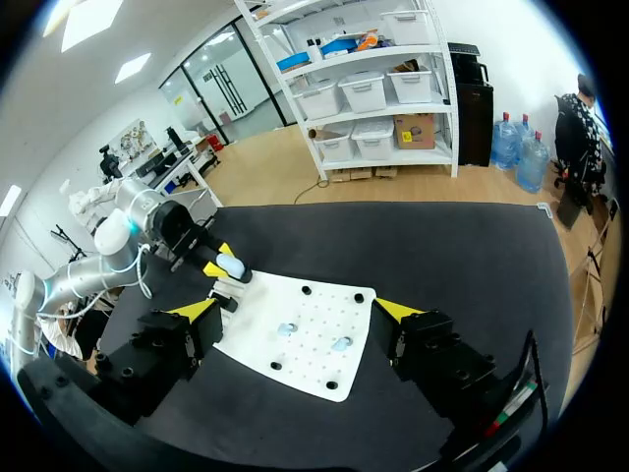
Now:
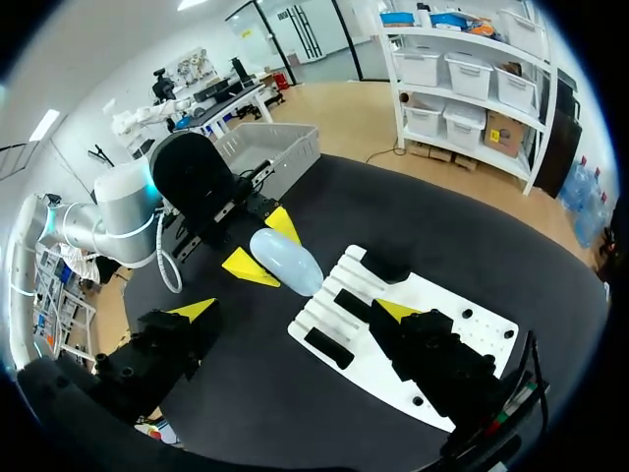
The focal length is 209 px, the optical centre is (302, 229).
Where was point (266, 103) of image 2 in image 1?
[202, 168]
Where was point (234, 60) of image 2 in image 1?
[169, 130]
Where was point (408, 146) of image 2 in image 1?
[330, 176]
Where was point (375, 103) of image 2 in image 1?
[300, 144]
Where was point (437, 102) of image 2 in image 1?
[346, 127]
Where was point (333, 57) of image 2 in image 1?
[260, 109]
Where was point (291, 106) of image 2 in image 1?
[226, 166]
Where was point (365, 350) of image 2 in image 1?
[235, 331]
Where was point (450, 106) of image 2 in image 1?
[358, 126]
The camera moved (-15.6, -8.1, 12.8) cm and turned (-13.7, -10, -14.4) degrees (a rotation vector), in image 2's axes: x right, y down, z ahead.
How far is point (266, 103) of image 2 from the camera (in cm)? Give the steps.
Match in image 1: (202, 168)
Lens distortion: too large to triangulate
Estimated depth ~ 300.9 cm
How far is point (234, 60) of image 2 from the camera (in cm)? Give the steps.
Match in image 1: (169, 130)
Lens distortion: too large to triangulate
Estimated depth ~ 232.6 cm
